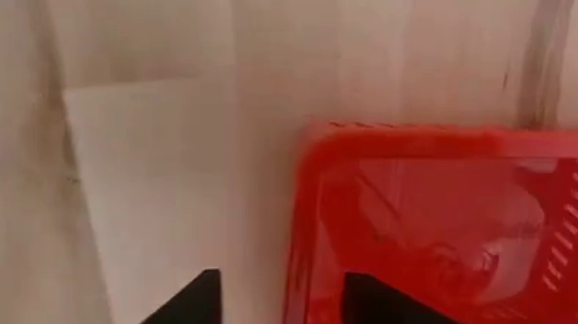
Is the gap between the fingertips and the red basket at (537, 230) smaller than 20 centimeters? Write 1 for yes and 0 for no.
1
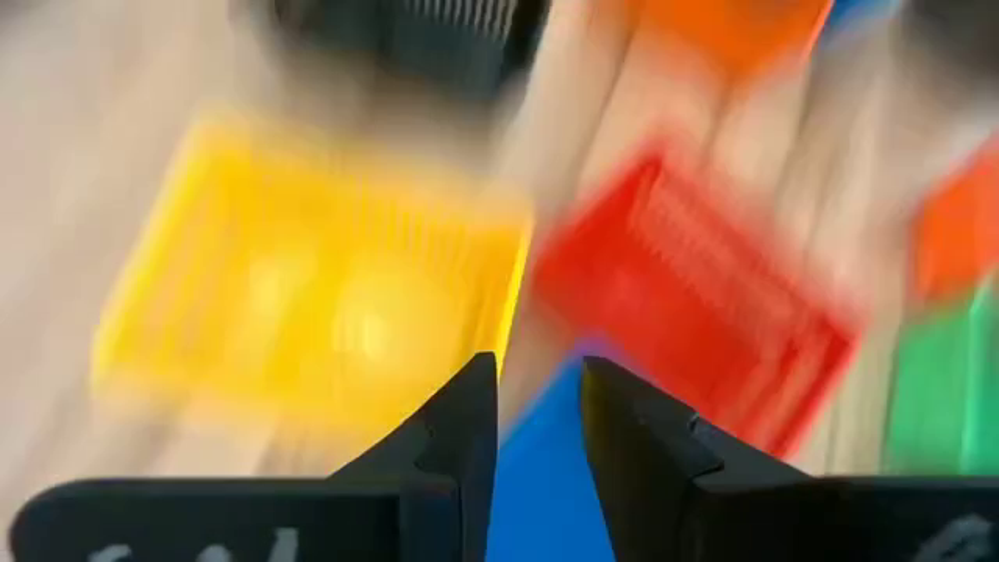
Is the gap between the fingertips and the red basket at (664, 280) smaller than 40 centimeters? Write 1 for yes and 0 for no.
1
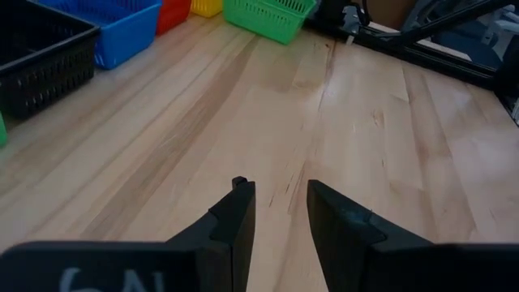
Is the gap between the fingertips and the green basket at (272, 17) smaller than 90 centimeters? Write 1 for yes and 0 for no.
1
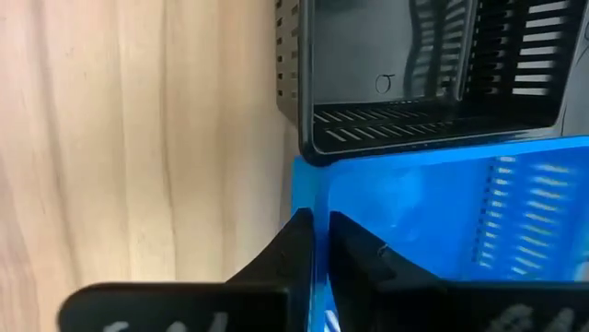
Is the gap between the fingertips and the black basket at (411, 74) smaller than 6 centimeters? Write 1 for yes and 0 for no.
0
